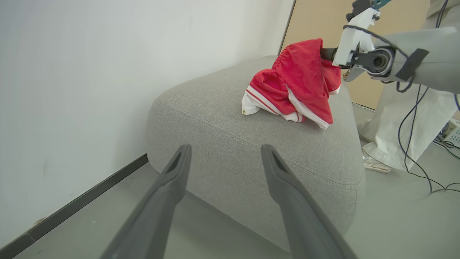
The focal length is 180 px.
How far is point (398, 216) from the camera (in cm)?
64.9
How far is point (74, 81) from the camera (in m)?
0.358
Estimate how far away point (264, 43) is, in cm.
127.7
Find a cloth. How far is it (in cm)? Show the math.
Position in the image: (289, 89)
Edge pixels: (286, 119), (300, 42)
Size in the image = √((300 − 286)² + (119 − 42)²) = 78 px
Actual size ≈ 15.6 cm
Depth = focal length × actual size ÷ size in the image = 180 × 15.6 ÷ 78 = 36.0 cm
